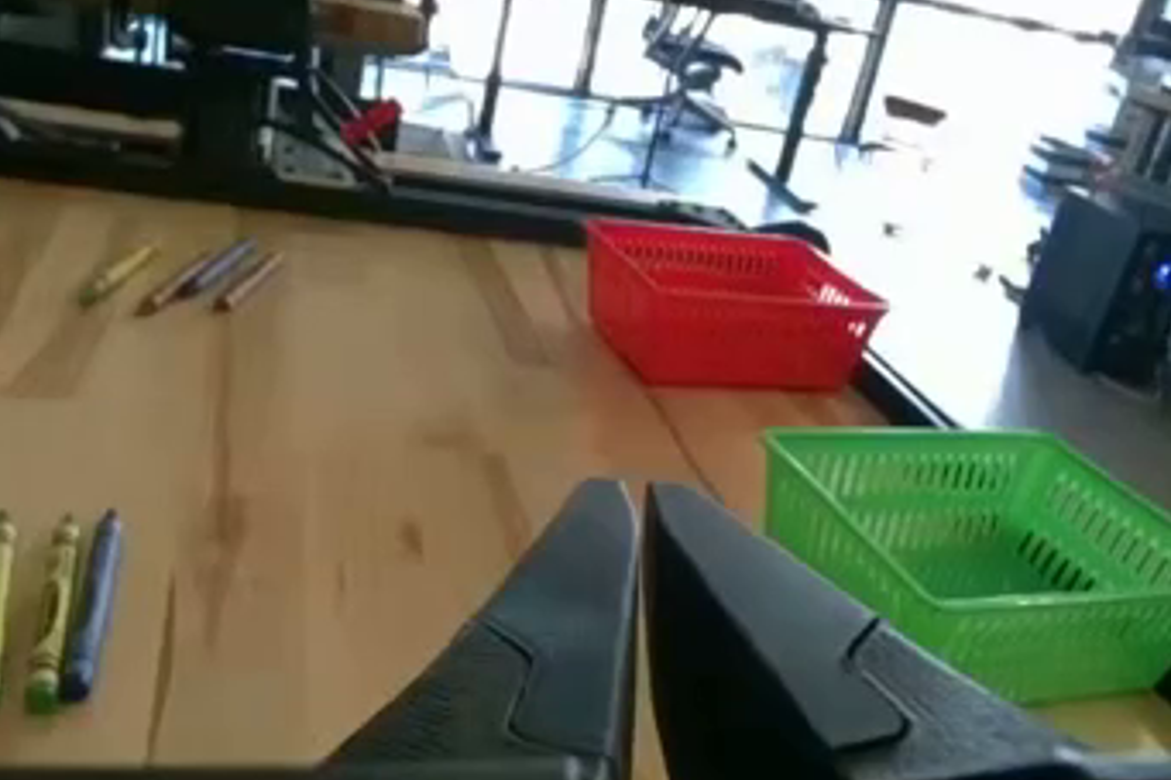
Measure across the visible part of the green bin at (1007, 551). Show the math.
Physical size ~ 14.8 cm
Edge pixels: (828, 430), (1170, 667)
Size in pixels = sqrt((1170 - 828)**2 + (667 - 430)**2) = 416 px
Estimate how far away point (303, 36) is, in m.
0.685
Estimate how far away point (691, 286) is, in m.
0.674
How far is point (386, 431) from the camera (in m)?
0.489
